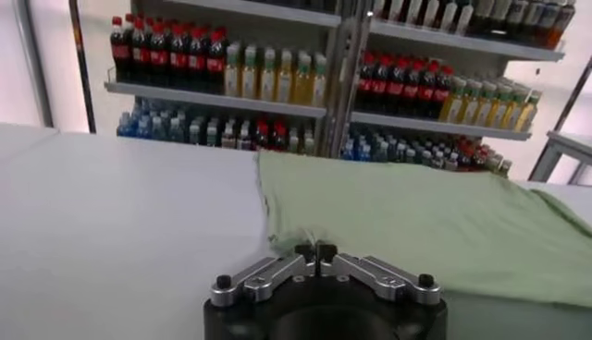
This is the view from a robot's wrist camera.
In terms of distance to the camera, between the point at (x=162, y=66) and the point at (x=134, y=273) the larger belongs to the point at (x=162, y=66).
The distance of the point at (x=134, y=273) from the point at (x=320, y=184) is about 31.1 centimetres.
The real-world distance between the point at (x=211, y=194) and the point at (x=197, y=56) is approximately 91.4 centimetres.
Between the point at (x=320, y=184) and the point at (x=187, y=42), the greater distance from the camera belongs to the point at (x=187, y=42).
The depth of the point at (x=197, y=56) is 118.0 centimetres.
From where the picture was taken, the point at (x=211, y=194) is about 45.1 centimetres away.
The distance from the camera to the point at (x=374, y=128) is 158.4 centimetres.
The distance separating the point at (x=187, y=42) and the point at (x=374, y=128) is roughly 96.2 centimetres.
